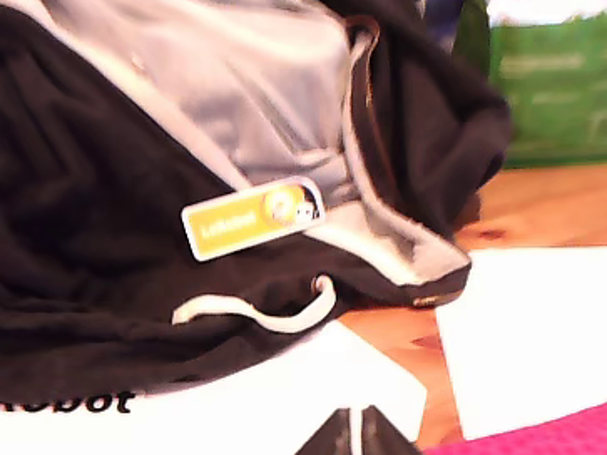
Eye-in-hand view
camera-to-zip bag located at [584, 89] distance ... 61.3 cm
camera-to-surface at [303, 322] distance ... 44.9 cm
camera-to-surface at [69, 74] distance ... 47.3 cm
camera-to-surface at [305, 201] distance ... 54.9 cm
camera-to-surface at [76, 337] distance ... 43.2 cm
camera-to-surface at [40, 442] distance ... 40.3 cm
